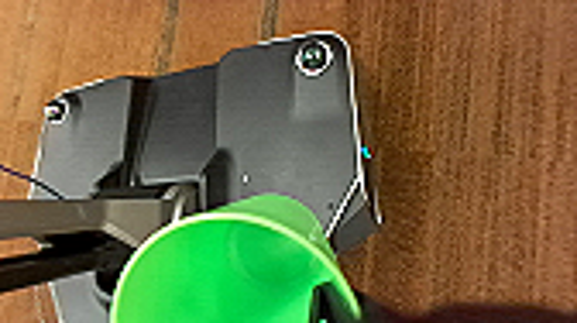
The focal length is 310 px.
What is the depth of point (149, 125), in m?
0.590
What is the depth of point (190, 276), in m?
0.159
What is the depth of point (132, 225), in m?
0.362
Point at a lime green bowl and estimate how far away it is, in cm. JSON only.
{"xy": [231, 266], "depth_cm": 17.7}
